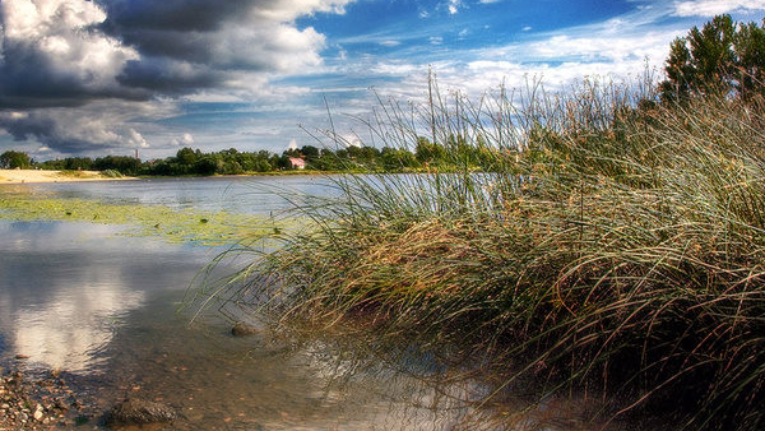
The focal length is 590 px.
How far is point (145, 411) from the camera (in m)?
2.51
